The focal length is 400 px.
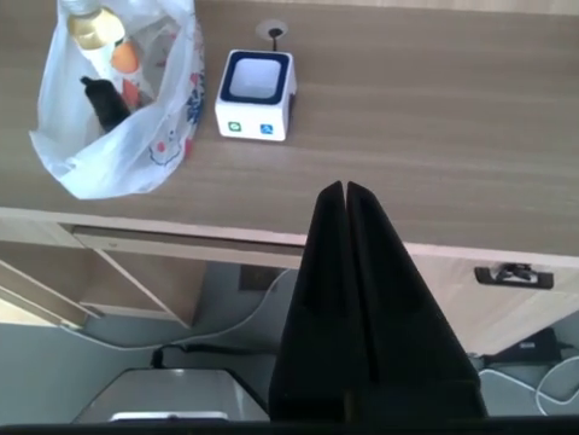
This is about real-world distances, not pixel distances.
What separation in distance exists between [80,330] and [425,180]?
3.431 feet

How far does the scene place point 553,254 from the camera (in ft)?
1.366

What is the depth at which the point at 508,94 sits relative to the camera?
1.776 ft

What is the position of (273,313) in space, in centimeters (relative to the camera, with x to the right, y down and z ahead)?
(-4.4, 26.5, 108.9)

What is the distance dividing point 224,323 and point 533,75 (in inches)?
35.53

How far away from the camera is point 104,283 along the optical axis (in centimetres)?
106.9

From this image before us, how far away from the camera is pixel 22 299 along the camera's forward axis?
95.6cm

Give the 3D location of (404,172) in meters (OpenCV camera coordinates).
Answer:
(0.143, -0.056, 0.483)

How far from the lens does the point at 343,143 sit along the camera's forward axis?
1.685 ft

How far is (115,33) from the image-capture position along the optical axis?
0.508 m

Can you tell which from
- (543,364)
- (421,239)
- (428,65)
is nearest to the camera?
(421,239)

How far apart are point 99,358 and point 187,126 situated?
828 millimetres

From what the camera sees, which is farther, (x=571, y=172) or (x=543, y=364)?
(x=543, y=364)

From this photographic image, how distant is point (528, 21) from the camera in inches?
24.62

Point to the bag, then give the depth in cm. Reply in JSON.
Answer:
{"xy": [82, 163], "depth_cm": 46.2}

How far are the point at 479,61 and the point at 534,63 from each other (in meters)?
0.082

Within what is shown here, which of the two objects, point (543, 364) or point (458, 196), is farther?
point (543, 364)

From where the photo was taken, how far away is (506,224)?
436 millimetres
